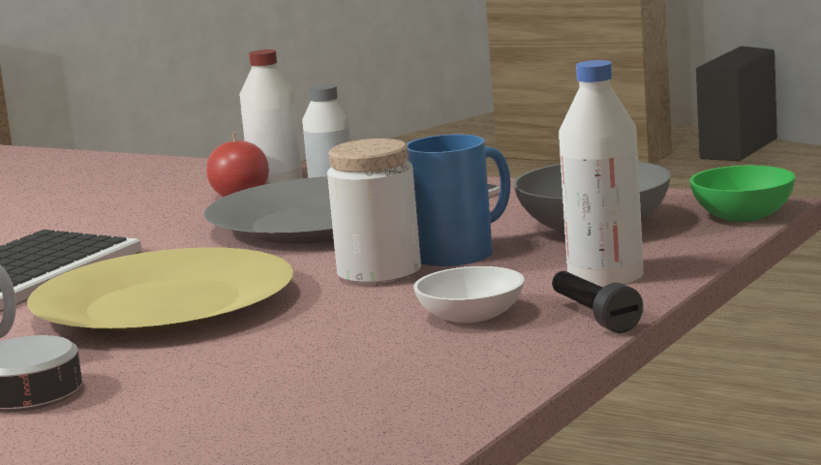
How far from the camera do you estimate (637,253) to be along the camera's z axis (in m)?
1.581

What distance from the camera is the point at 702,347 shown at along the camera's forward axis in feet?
10.647

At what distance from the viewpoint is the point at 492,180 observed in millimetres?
1969

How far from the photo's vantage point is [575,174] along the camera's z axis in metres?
1.558

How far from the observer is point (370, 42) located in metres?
5.027

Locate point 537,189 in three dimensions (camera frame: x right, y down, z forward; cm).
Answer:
(12.5, -4.2, 179.5)

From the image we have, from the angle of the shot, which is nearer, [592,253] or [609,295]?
[609,295]

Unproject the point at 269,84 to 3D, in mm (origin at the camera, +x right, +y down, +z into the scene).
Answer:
(-154, -161, 2001)

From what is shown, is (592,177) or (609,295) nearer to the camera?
(609,295)

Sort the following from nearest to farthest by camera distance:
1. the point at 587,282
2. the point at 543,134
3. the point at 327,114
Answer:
the point at 587,282 < the point at 327,114 < the point at 543,134

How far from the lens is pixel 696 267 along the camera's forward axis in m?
1.603

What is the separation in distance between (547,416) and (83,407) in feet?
1.160

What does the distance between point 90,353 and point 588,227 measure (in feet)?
1.419

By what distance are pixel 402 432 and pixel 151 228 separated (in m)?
0.679

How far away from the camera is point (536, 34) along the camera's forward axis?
461.6 cm

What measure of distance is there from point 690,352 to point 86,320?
1.824 metres

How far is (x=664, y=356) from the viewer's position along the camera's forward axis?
321.8 cm

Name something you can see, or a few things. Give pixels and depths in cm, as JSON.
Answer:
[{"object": "bottle", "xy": [271, 116], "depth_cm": 200.3}]
